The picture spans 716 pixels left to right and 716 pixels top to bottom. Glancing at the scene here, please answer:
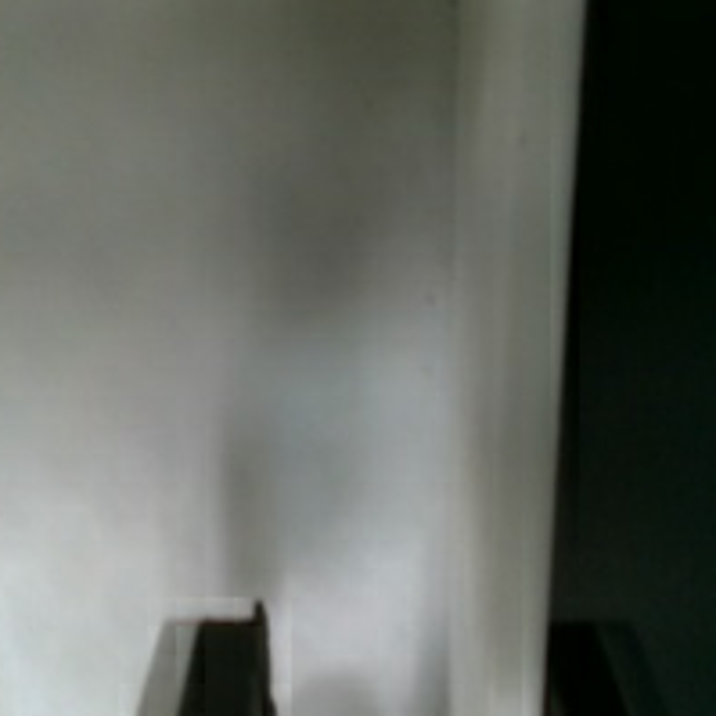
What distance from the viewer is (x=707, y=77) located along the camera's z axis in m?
0.09

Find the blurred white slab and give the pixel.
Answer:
[307, 289]

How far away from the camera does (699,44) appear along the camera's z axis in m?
0.09

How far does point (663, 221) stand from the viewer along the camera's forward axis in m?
0.09

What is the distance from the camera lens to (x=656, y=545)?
10.5cm

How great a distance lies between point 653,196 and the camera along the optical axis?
93mm

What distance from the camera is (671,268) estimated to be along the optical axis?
9.6 centimetres

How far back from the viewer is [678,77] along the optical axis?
90 mm
